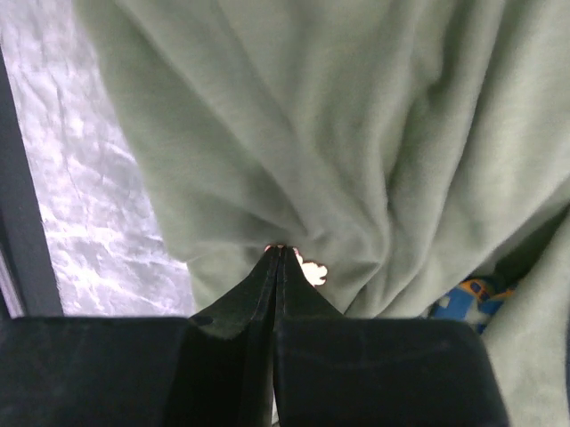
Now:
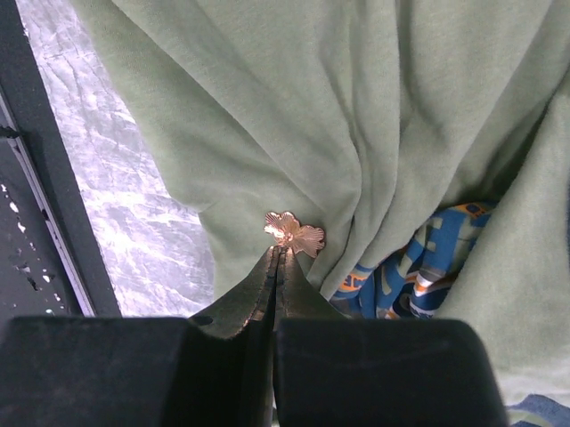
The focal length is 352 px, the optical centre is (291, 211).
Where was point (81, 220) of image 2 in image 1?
[37, 250]
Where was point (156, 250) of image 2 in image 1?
[128, 289]
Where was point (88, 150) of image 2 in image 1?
[62, 178]
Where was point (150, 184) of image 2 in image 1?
[134, 223]
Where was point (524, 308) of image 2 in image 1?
[520, 398]
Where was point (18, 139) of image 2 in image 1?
out of view
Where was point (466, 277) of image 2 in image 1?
hidden
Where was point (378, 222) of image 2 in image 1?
[392, 300]
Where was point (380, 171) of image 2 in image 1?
[407, 255]
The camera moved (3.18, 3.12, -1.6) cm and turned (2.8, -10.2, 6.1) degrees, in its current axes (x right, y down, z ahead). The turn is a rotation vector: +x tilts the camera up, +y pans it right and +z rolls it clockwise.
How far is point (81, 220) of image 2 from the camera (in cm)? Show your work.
Same point in image 1: (37, 250)
Lens distortion: small
With the camera's turn undone = (37, 250) rotated by (-2.8, 10.2, -6.1) degrees = (126, 284)
Shift in y = 284 - 220 = 64 px
Pixels from centre = 284 - 211 = 73 px
Depth = (focal length * move down - pixels from centre * move ahead) / shift = (352 * 3.12 - 73 * (-1.6)) / 64 = (1098.24 - (-116.8)) / 64 = 1215.04 / 64 = 19.0 cm
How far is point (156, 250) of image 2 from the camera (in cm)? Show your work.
Same point in image 1: (128, 289)
Lens distortion: small
With the camera's turn undone = (128, 289) rotated by (-2.8, 10.2, -6.1) degrees = (207, 315)
Shift in y = 315 - 250 = 65 px
Pixels from centre = 315 - 211 = 104 px
Depth = (focal length * move down - pixels from centre * move ahead) / shift = (352 * 3.12 - 104 * (-1.6)) / 65 = (1098.24 - (-166.4)) / 65 = 1264.64 / 65 = 19.5 cm
